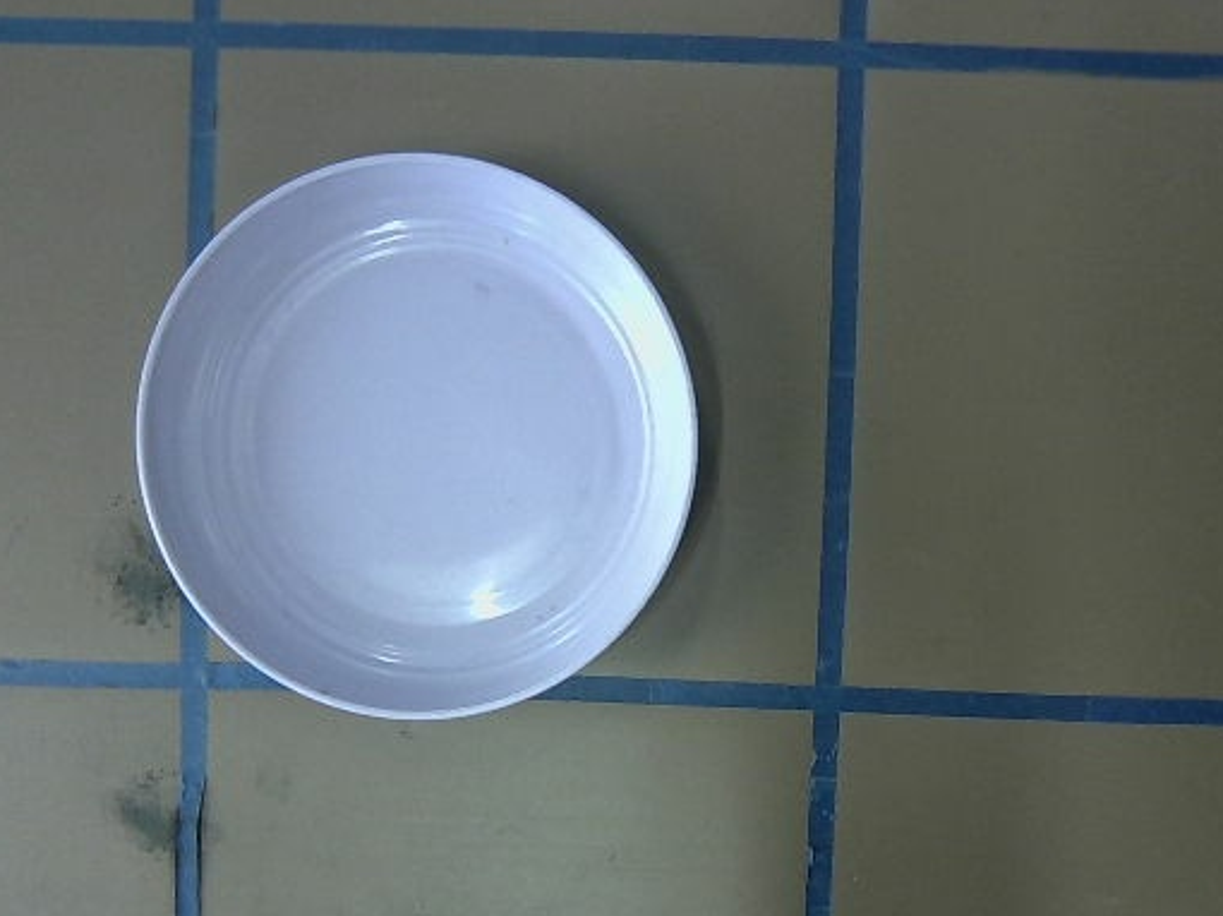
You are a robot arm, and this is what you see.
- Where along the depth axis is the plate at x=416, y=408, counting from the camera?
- around 40.8 centimetres
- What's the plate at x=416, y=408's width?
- around 19.5 centimetres
